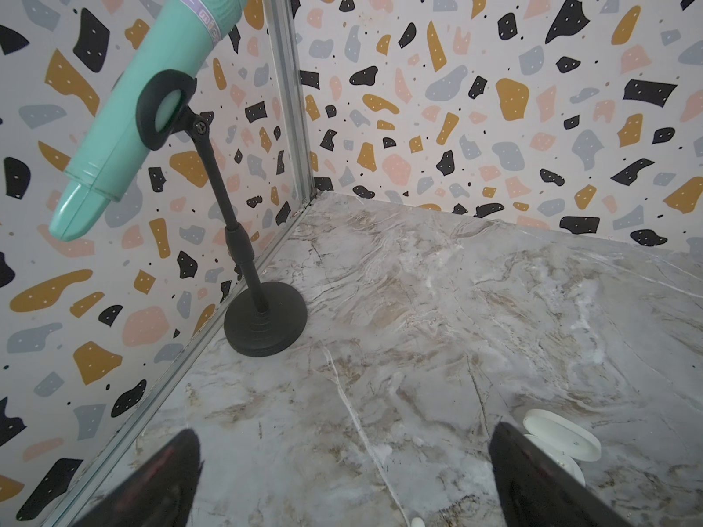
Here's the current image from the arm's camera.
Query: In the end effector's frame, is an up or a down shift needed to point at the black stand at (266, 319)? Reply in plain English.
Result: Go down.
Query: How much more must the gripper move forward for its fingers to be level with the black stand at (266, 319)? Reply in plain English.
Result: Roughly 10.4 inches.
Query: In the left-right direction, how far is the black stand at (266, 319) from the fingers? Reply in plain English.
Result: Maybe 4.1 inches left.
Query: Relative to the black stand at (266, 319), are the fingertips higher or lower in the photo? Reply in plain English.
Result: In the photo, the fingertips appear lower than the black stand at (266, 319).
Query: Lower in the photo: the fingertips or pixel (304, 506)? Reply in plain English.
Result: Pixel (304, 506) is lower in the photo.
